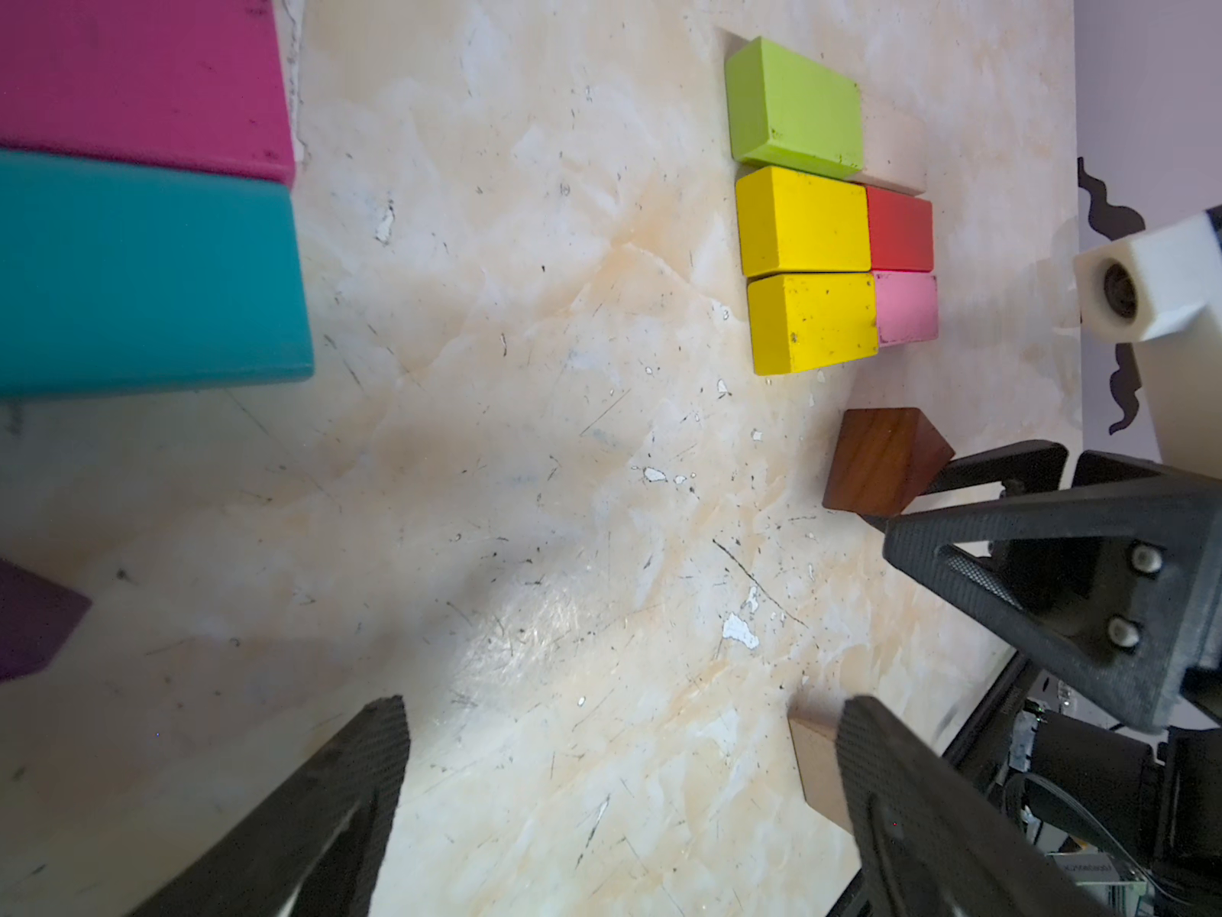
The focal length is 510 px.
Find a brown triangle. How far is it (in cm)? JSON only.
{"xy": [879, 461], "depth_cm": 19.5}
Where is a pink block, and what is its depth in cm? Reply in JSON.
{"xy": [907, 310], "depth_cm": 22.0}
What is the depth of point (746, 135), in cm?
16.3
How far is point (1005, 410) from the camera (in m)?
0.347
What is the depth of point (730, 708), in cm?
17.5
